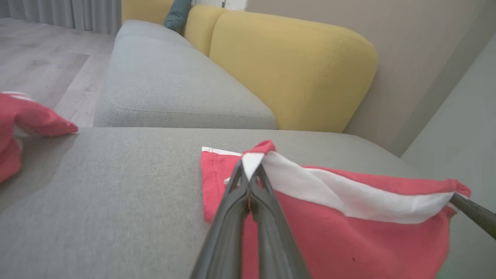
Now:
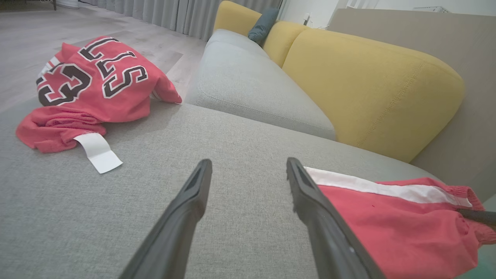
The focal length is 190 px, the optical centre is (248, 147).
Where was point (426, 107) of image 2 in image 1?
[350, 79]
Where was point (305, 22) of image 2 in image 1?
[223, 4]
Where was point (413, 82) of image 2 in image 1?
[335, 57]
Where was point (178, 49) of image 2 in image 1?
[81, 49]
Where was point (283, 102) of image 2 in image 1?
[216, 98]
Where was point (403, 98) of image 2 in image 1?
[329, 74]
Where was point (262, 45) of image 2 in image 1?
[182, 34]
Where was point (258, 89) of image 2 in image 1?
[184, 87]
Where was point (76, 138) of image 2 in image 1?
out of view
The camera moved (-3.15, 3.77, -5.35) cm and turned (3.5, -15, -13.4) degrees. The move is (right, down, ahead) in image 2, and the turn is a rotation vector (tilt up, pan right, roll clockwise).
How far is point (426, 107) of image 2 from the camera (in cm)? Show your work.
Match in image 1: (350, 79)
Lens distortion: too large to triangulate
Depth by eye ≈ 59.8 cm
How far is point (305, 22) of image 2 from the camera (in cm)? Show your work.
Match in image 1: (223, 4)
Lens distortion: small
With the camera's turn undone = (223, 4) rotated by (-3.5, 15, 13.4) degrees = (305, 22)
Parallax in x = 305 - 305 = 0 px, too small to triangulate
Depth by eye ≈ 207.0 cm
